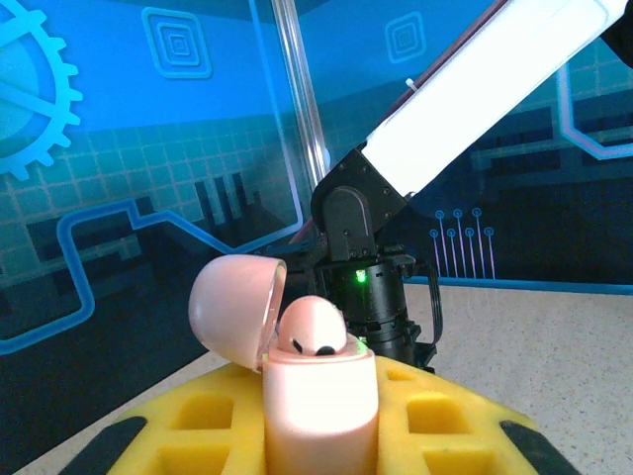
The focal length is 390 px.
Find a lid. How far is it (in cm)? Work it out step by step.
Pixel: (238, 289)
Edge pixels: (222, 355), (246, 255)
Apparent span = √((246 − 222)² + (355 − 255)²) = 103 px
Actual span ≈ 1.9 cm
Distance from the camera = focal length × actual span / apparent span = 390 × 1.9 / 103 = 7.2 cm
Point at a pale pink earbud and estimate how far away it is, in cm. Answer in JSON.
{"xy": [313, 331], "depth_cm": 6.4}
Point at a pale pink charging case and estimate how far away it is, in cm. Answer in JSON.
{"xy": [319, 398], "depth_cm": 5.8}
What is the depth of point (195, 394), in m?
0.068
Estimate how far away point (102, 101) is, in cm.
57.8
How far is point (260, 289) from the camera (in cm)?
6.5
